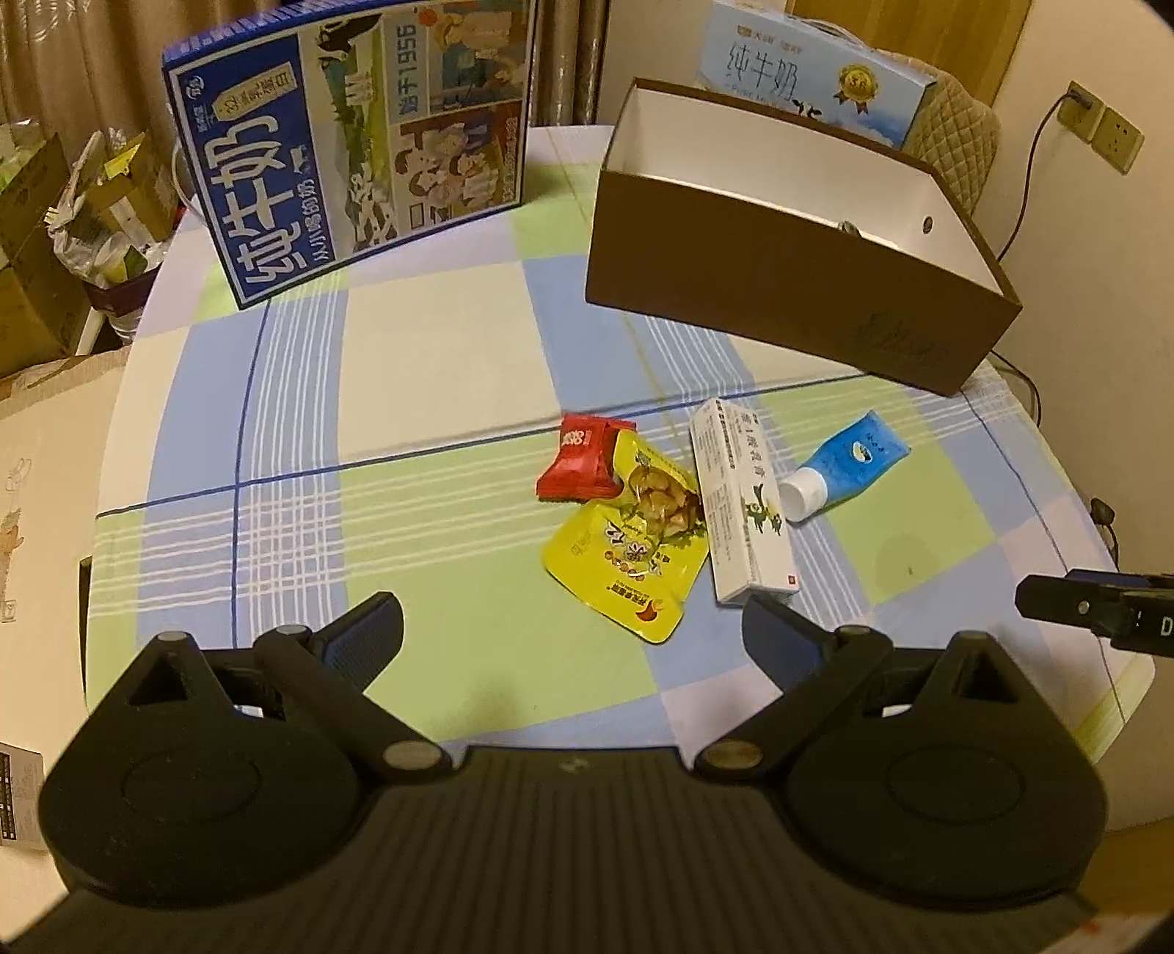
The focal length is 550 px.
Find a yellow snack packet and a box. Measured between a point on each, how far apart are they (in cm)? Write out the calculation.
Yellow snack packet: pixel (629, 555), depth ≈ 29.6 cm
Box: pixel (723, 200), depth ≈ 31.5 cm
Difference across the image ≈ 23.0 cm
Depth difference = 31.5 - 29.6 = 1.9 cm
Distance = √(difference across the image² + depth difference²) = √(23.0² + 1.9²) = 23.1 cm
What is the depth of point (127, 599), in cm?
25.0
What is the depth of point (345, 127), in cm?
31.9
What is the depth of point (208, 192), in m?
0.288
